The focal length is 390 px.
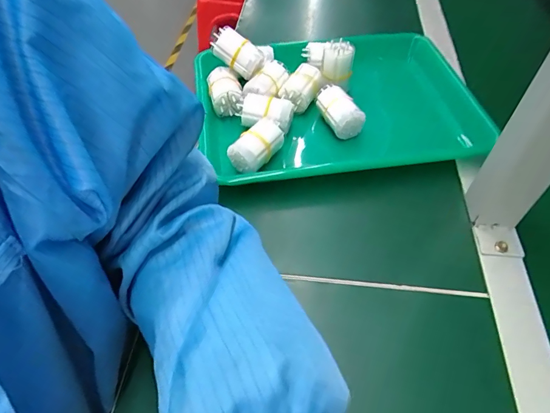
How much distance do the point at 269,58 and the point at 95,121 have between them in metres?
0.357

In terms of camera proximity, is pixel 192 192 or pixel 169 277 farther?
pixel 192 192

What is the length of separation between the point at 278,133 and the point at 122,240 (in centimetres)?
22.6

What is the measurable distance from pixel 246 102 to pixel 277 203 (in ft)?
0.408

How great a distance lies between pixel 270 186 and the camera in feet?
1.420

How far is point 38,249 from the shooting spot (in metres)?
0.180

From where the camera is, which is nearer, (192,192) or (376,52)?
(192,192)

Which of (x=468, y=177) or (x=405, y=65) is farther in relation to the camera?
(x=405, y=65)

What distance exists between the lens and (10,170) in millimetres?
163

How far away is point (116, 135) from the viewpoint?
0.199 meters

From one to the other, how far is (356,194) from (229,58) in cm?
22.5

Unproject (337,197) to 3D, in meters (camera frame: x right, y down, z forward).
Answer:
(0.069, -0.010, 0.428)

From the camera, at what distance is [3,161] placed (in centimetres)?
16.1

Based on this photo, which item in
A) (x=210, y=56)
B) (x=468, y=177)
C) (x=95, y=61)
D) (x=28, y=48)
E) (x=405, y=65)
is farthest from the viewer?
(x=405, y=65)

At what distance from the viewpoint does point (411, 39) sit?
543 millimetres

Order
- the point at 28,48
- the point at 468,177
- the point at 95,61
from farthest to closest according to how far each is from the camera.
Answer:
1. the point at 468,177
2. the point at 95,61
3. the point at 28,48

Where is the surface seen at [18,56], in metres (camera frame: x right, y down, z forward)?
(-0.105, -0.062, 0.161)

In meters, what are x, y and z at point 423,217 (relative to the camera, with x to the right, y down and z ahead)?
(0.150, 0.011, 0.396)

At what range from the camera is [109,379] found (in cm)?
27.9

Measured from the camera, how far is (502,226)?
0.384 m

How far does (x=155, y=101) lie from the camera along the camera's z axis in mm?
205

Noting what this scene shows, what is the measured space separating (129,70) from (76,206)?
72mm

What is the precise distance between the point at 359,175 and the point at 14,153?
0.337m
